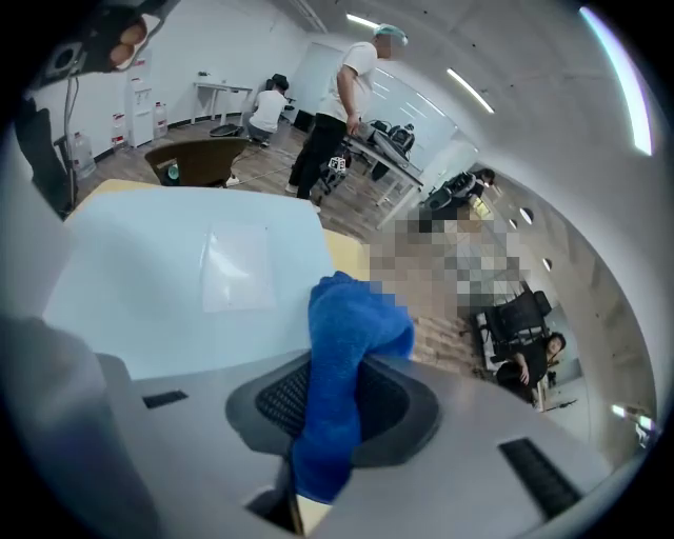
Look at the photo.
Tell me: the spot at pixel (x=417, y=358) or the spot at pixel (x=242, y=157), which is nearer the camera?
the spot at pixel (x=417, y=358)

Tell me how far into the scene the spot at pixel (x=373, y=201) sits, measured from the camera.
2.50 metres

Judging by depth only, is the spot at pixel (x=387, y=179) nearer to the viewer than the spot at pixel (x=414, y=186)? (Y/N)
N

